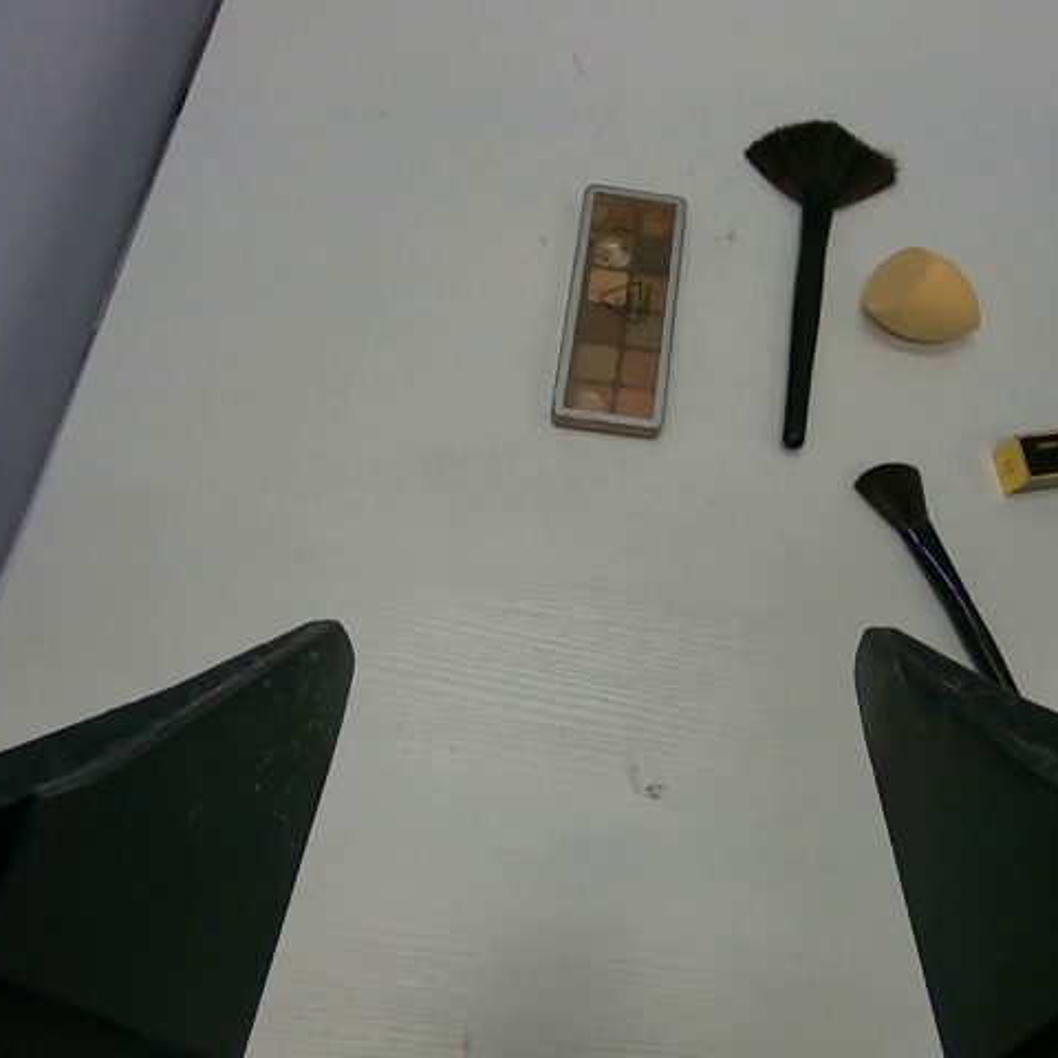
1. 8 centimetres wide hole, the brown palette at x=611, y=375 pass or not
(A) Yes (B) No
A
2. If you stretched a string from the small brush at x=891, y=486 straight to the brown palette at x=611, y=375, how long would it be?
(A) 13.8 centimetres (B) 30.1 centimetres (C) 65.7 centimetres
A
